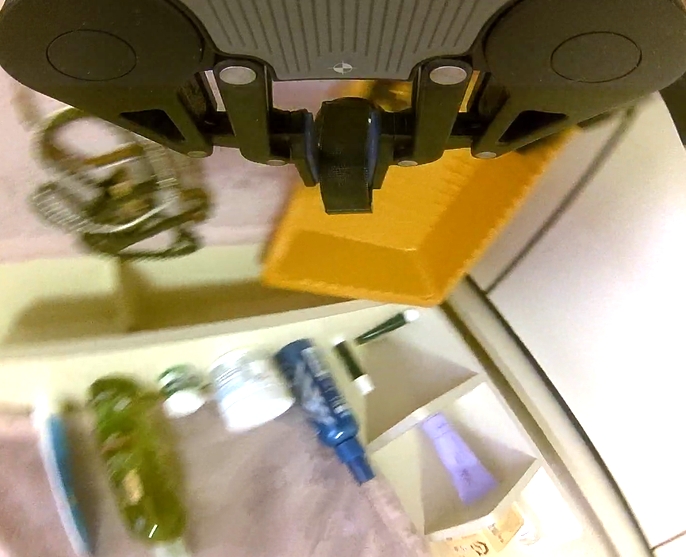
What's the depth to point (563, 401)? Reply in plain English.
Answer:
20.3in or so.
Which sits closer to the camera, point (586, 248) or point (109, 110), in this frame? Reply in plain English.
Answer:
The closer one is point (109, 110).
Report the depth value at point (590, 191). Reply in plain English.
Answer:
The camera is 18.0in from point (590, 191).
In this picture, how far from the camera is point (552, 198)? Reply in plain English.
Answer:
I'd say 20.0in.
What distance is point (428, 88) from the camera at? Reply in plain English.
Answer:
Looks like 2.3in.
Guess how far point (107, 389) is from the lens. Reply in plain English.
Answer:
9.1in or so.
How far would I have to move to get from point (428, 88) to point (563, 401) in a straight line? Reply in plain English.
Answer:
25.0in
